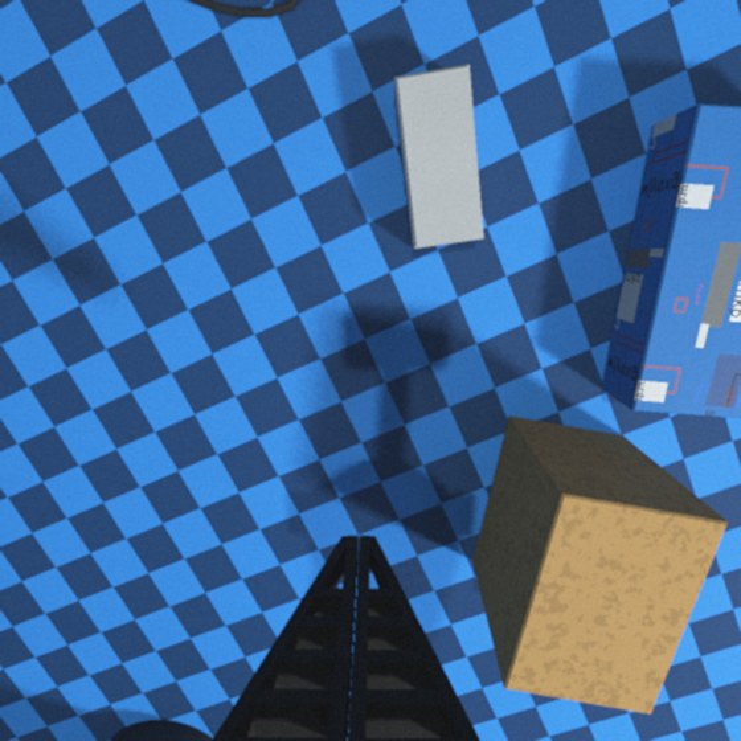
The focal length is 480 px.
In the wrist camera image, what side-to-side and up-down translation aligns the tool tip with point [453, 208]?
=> Slide 3.7 cm to the right and 10.5 cm up.
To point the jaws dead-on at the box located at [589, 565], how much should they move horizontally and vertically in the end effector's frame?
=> Slide 8.2 cm to the right and 2.1 cm down.
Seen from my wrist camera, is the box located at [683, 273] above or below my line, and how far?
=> Move 7.9 cm up.
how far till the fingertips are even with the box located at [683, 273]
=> About 6.6 cm along the axis.
